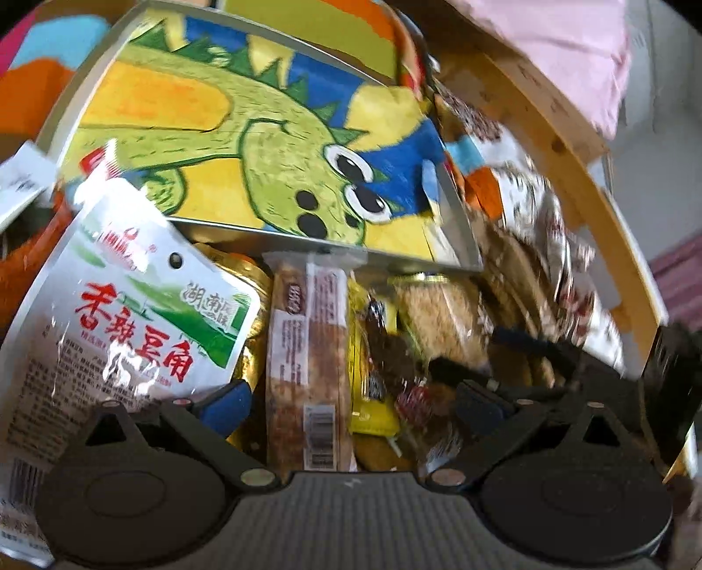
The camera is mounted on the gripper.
Query: What is the depth value of the nut bar near [309, 359]? I need it in centimetres. A rough figure will do. Leave out the unit.
Result: 15
Query: So how far away from us is the spot at [278, 112] in this picture? I need it in centimetres. A rough figure will do. Leave out the unit.
Result: 24
Query: Distance of the spot at [508, 98] from the lens? I need it in centimetres. A rough figure will do. Leave out the unit.
Result: 48
Query: The spot at [593, 256] — depth? I need it in centimetres. A rough figure will do. Leave out the unit.
Result: 38
Query: Order the spot at [283, 264] and the spot at [129, 374] by distance to the camera: which is closest?
Result: spot at [129, 374]
Query: What distance is there between the spot at [593, 256] and the nut bar near [309, 359]? I need it in centimetres. A rough figure will do. Leave out the unit.
Result: 45
